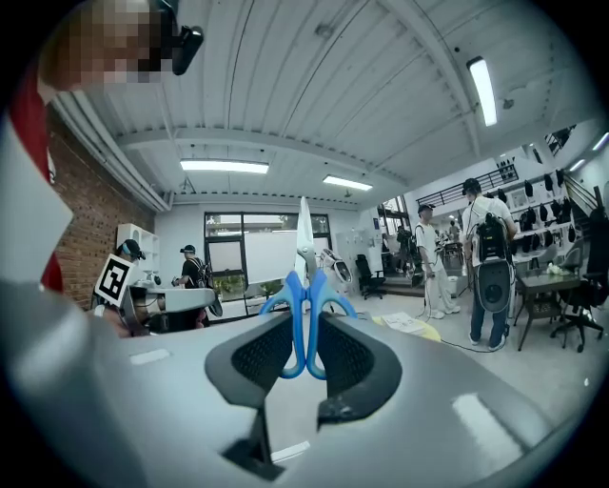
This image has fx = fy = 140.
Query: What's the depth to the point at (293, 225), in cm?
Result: Close to 398.3 centimeters.
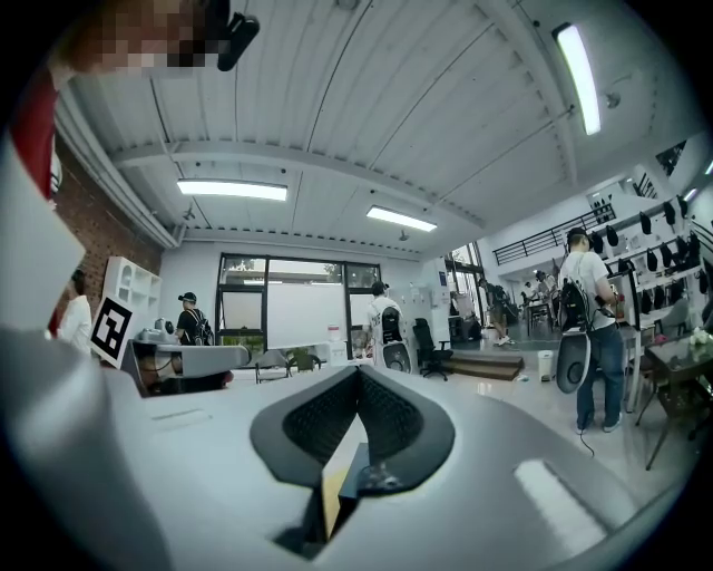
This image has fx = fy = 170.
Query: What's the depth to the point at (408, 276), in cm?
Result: Close to 420.2 centimeters.
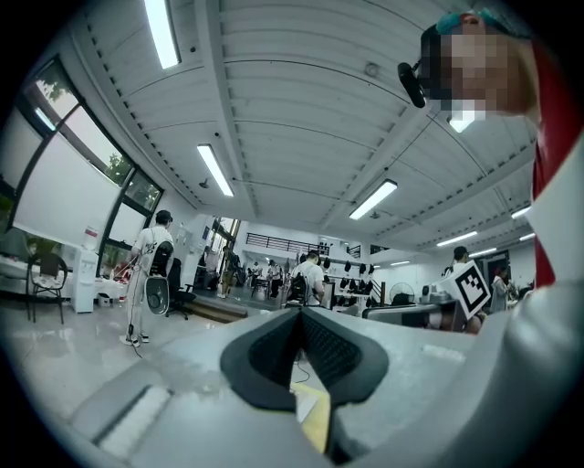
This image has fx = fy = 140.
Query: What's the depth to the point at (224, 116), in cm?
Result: Close to 112.9 centimeters.
